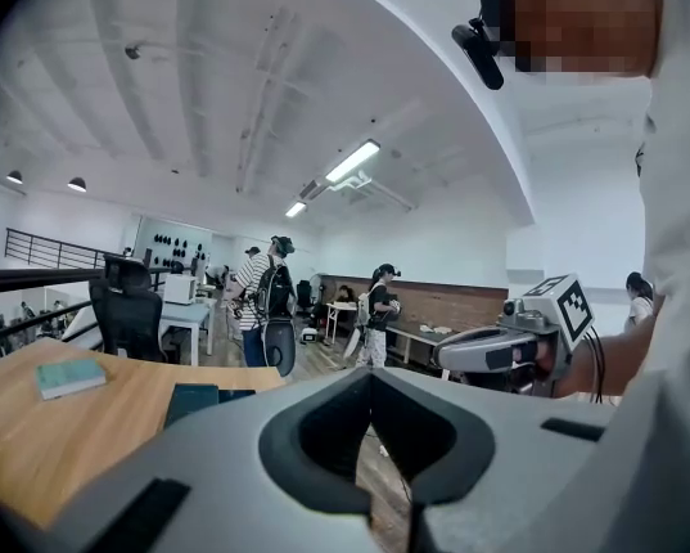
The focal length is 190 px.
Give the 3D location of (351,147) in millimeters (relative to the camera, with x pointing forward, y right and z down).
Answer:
(2747, 70, -2060)

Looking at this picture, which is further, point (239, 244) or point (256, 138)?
point (239, 244)

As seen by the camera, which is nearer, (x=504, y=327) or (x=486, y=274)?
(x=504, y=327)

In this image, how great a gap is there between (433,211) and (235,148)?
13.340ft

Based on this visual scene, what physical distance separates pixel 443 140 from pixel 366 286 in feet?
9.951

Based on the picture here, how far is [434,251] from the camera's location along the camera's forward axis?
2.878 m

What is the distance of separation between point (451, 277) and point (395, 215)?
175.8cm

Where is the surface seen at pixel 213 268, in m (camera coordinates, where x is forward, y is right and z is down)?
(5.893, -4.366, -0.263)

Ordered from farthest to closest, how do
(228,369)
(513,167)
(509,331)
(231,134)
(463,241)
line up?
(231,134) → (463,241) → (513,167) → (228,369) → (509,331)

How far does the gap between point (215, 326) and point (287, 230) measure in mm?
3372

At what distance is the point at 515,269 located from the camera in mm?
1634

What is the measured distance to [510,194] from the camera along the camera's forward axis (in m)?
1.201

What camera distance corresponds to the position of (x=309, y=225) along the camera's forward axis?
5.949 meters

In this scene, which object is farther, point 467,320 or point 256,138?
point 256,138

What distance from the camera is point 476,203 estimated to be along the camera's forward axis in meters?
2.342

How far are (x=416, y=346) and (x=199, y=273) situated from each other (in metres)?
7.008

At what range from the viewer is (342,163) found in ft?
8.184

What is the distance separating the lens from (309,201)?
394.0cm

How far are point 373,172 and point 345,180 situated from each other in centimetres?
61.0

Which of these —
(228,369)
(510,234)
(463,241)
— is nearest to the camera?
(228,369)

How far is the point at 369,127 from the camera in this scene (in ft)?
7.551

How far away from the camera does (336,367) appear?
266.5 cm

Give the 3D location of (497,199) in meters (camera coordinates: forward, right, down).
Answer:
(2.071, 2.065, -1.052)
